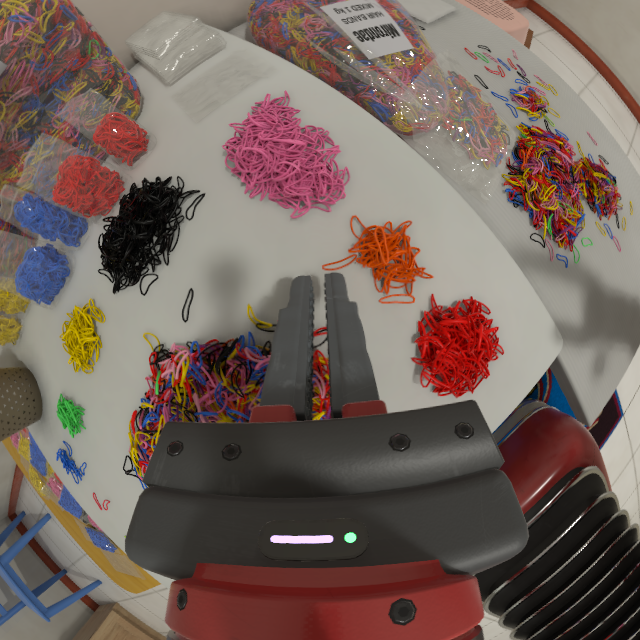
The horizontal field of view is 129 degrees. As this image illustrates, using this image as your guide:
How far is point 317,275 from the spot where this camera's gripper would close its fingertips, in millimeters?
49

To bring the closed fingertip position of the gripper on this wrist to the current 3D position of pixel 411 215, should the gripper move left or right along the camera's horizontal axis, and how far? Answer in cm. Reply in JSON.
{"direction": "right", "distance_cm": 7.4}

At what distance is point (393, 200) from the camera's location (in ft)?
0.685

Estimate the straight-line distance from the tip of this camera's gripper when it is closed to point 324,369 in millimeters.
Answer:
67

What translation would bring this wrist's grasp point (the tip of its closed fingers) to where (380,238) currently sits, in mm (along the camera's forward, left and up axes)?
(36, -46, 41)

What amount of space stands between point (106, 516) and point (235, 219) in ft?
1.340

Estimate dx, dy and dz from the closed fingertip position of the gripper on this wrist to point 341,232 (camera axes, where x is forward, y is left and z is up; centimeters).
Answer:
(4.5, -1.7, 4.8)

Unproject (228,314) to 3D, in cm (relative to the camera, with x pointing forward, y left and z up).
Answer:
(21.8, 7.3, 0.4)

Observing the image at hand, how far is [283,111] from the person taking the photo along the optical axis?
0.674ft

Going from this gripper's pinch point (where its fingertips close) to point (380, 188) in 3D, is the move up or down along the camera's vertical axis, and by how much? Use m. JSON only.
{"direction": "up", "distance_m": 0.087}

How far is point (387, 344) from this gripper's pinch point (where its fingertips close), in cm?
8.0

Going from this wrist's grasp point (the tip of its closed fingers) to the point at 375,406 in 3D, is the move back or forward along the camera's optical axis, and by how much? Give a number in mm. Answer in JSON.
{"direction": "back", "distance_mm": 92}

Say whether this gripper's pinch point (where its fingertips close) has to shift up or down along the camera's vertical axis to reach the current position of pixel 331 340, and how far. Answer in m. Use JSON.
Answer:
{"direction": "down", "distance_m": 0.027}

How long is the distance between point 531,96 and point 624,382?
918 mm

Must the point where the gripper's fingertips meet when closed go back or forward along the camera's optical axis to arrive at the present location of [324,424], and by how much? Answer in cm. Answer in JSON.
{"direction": "back", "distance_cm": 10.6}

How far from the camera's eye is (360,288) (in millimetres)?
213

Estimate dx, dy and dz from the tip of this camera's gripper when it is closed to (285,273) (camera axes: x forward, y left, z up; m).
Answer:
(0.048, 0.026, 0.016)

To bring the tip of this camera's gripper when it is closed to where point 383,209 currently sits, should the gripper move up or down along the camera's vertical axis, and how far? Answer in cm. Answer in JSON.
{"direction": "up", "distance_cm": 6.8}

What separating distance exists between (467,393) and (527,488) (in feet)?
1.142

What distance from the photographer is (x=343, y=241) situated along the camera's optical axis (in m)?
0.212
